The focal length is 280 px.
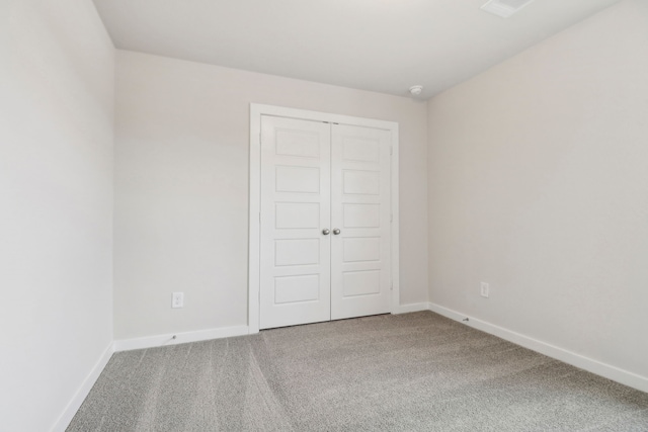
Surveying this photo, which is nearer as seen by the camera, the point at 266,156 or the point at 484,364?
the point at 484,364

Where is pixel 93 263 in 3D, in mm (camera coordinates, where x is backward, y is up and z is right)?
(-1849, -310, -1499)

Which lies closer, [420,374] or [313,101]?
[420,374]

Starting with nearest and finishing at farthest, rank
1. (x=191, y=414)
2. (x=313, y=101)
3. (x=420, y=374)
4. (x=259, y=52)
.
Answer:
(x=191, y=414) < (x=420, y=374) < (x=259, y=52) < (x=313, y=101)

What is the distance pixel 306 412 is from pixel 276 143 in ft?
7.08

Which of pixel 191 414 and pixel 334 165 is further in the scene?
pixel 334 165

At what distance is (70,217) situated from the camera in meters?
1.51

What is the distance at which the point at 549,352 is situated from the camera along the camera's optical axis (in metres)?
2.14

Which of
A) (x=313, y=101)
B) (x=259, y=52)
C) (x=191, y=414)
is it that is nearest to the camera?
(x=191, y=414)

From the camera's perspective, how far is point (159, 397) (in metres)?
1.66

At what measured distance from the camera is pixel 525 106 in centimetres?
230

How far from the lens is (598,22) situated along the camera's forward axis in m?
1.88

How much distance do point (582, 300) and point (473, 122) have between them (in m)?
1.74

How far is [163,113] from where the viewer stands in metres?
2.41

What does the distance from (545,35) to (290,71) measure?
205cm

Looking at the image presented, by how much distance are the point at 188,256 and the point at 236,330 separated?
2.58ft

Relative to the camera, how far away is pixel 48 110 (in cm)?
127

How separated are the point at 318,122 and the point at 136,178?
170cm

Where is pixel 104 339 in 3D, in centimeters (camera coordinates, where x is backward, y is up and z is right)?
(-204, -89, -157)

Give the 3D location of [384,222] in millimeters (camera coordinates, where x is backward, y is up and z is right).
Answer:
(-3150, -67, 668)

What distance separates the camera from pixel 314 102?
288 cm

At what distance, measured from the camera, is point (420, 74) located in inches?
107

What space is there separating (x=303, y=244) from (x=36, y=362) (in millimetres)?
1946
